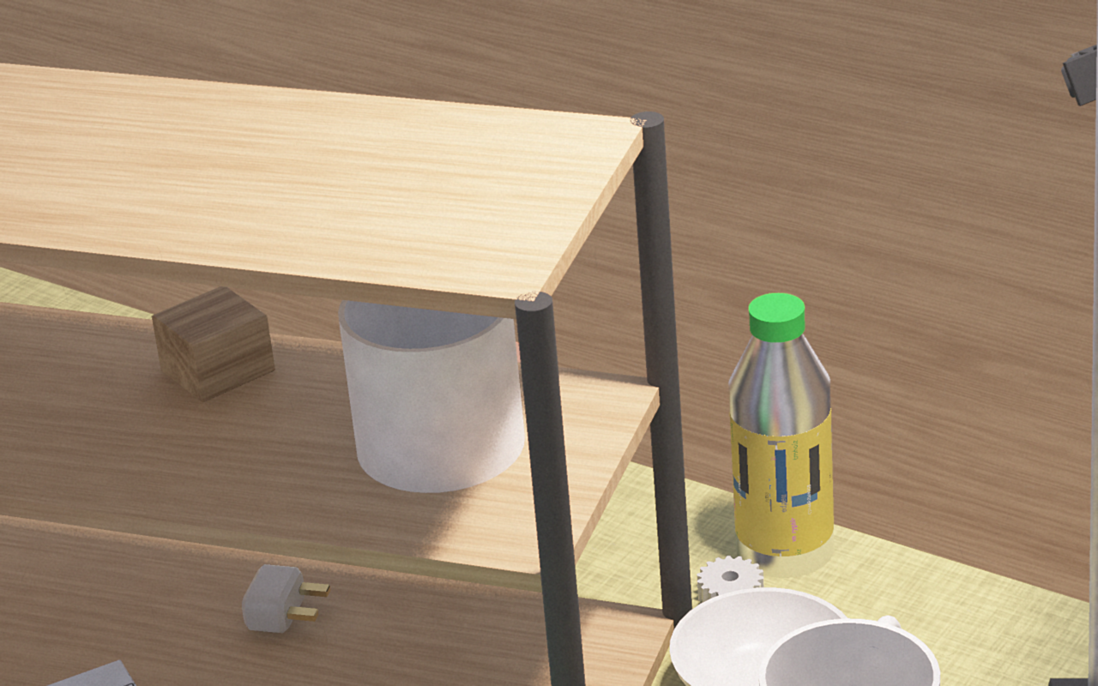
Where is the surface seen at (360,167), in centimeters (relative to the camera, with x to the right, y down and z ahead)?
(-9.1, -8.5, 132.1)

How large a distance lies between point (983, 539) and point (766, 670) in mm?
1293

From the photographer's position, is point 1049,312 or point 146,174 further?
point 1049,312

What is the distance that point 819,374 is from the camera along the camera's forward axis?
1.489m

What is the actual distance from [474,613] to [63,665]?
0.227 m

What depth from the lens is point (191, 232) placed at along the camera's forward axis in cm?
127.9

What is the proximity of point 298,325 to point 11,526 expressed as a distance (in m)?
1.397

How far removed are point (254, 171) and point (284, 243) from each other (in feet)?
0.247

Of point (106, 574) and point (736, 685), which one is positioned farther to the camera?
point (106, 574)

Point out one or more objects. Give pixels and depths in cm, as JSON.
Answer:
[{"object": "mug", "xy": [431, 395], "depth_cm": 132.0}, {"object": "bottle", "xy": [781, 444], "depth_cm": 149.0}]

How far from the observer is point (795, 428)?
4.873 ft

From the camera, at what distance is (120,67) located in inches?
141.54

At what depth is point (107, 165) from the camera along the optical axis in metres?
1.342

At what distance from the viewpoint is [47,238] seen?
4.213 feet

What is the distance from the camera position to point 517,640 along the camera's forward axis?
1.491 metres

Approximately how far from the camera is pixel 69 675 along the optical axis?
1495 mm

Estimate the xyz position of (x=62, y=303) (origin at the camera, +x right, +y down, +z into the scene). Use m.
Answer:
(-0.330, -0.027, 1.857)

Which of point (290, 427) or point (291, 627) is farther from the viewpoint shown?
point (291, 627)
